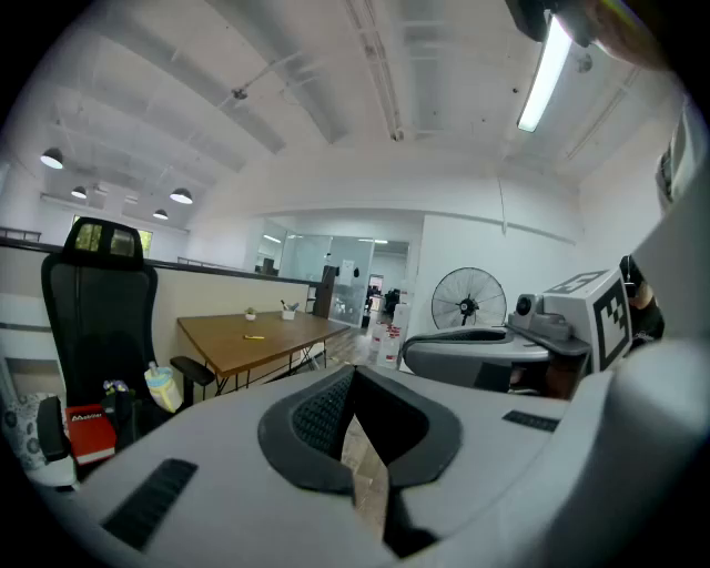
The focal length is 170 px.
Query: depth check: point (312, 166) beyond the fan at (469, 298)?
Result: Yes.
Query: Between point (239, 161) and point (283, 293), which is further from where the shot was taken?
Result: Point (239, 161).
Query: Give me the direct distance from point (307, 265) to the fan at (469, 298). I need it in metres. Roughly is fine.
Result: ~4.2m.
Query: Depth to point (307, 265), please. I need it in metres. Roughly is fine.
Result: ~4.8m.
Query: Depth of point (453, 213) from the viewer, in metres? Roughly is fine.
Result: ~1.8m.
